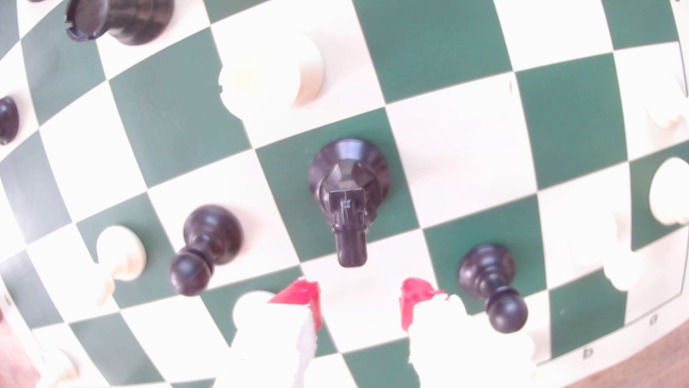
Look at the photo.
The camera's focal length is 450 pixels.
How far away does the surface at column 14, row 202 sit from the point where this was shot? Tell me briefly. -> The surface at column 14, row 202 appears at a camera distance of 4.7 in.
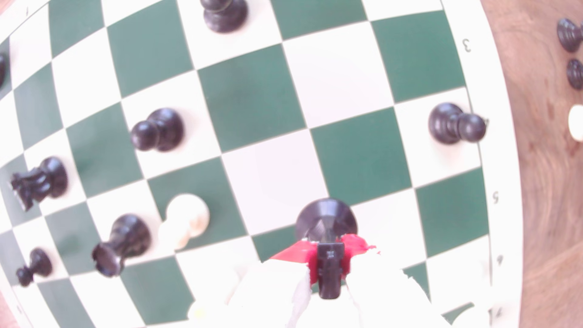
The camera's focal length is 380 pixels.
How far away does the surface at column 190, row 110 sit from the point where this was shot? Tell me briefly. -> The surface at column 190, row 110 appears at a camera distance of 5.9 in.
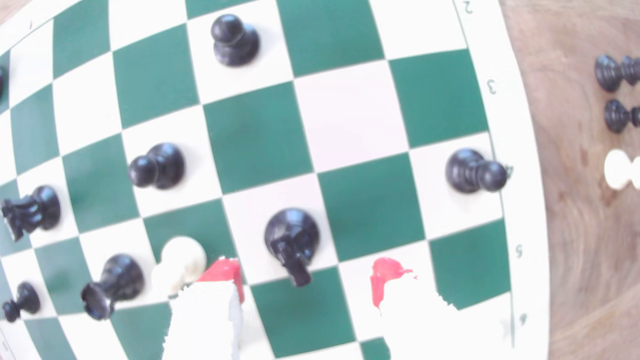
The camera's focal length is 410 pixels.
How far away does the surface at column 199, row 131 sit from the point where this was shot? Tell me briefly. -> The surface at column 199, row 131 appears at a camera distance of 6.1 in.
